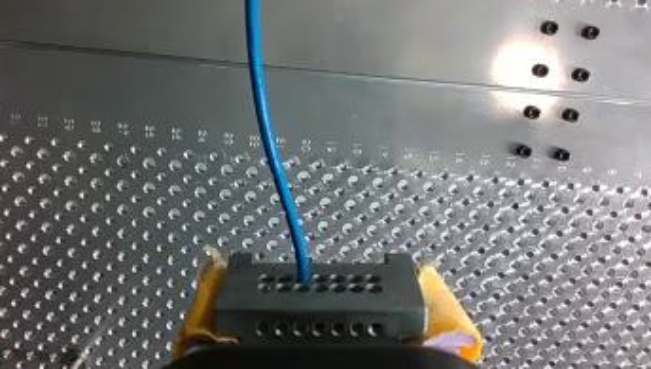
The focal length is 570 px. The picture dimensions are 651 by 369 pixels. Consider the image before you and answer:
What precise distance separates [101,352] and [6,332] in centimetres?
8.2

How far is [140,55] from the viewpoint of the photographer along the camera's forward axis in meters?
0.419

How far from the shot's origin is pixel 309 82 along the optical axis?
0.426 meters

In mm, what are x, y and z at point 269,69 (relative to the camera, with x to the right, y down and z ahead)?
(-41, -85, 423)

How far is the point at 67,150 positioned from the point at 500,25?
335mm

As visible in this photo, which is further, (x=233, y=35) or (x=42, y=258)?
(x=42, y=258)

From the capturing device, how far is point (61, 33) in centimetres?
41.2

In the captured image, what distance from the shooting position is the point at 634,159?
0.450 meters

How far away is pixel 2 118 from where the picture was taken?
16.78 inches

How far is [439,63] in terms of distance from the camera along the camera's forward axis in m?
0.426

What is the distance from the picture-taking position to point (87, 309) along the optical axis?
47.4 centimetres

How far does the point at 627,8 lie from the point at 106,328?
0.474 m

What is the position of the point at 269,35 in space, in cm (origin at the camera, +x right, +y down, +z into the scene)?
(-4.0, -10.8, 41.6)

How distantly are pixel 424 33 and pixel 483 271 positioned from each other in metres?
0.198

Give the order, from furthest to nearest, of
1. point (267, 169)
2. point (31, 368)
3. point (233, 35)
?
point (31, 368), point (267, 169), point (233, 35)

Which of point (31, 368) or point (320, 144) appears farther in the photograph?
point (31, 368)

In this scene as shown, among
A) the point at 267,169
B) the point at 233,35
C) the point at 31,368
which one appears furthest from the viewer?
the point at 31,368

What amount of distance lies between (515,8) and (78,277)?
1.302 feet

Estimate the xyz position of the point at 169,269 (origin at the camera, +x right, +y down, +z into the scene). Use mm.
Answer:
(-128, 70, 463)

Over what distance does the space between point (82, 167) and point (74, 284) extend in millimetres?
101

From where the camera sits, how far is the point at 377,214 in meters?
0.456

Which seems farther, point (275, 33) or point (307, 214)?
point (307, 214)

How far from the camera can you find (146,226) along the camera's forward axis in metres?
0.452
